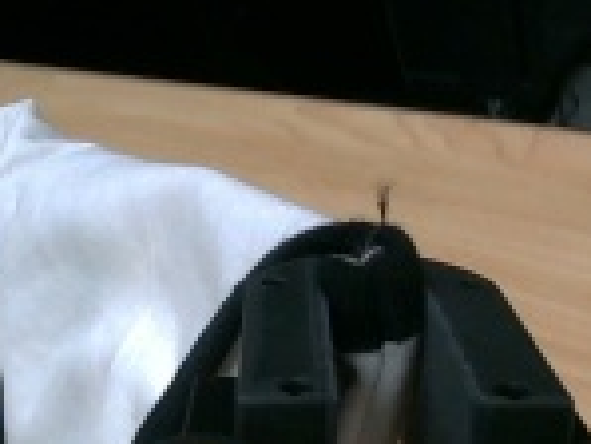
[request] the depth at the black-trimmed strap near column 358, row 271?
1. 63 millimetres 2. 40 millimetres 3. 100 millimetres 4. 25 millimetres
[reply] 3
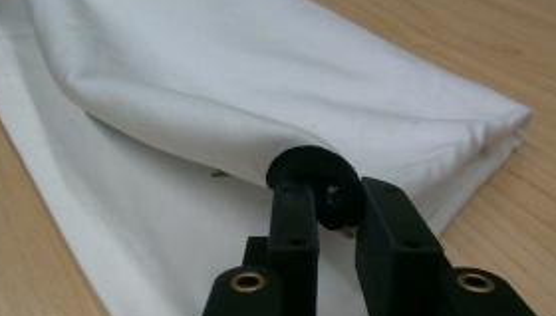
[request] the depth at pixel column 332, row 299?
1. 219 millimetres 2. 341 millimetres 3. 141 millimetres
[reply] 3
